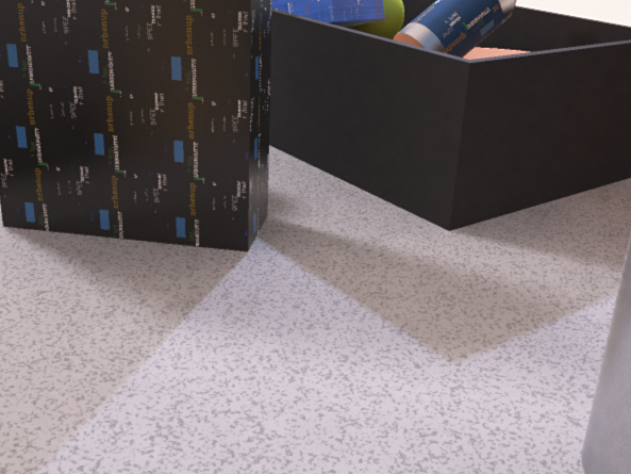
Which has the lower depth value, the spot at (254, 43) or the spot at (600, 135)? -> The spot at (254, 43)
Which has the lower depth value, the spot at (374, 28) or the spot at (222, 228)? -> The spot at (222, 228)
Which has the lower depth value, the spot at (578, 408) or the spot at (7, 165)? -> The spot at (578, 408)
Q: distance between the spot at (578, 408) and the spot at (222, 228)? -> 24.8 cm
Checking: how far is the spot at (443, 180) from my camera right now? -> 56.4 cm
